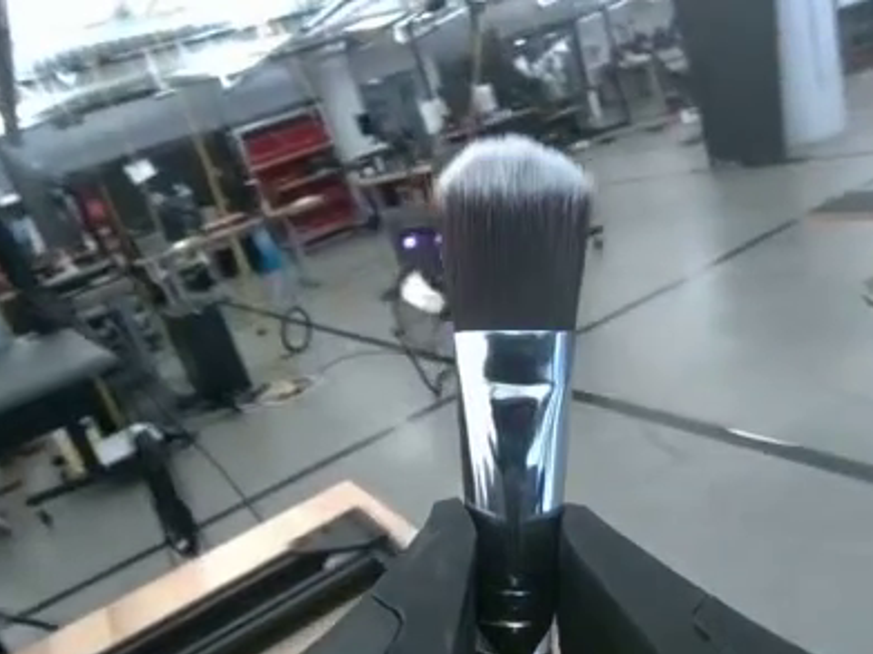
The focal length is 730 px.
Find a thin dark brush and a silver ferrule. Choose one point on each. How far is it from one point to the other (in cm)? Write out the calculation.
Thin dark brush: pixel (514, 188), depth ≈ 9.4 cm
Silver ferrule: pixel (514, 364), depth ≈ 9.8 cm
Gap in the image plane ≈ 2.3 cm
Depth gap = 9.8 - 9.4 = 0.4 cm
Straight-line distance = sqrt(gap in the image plane^2 + depth gap^2) = sqrt(2.3^2 + 0.4^2) = 2.3 cm
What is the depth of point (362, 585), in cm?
48.9
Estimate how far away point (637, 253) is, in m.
4.23
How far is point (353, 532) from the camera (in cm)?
52.6
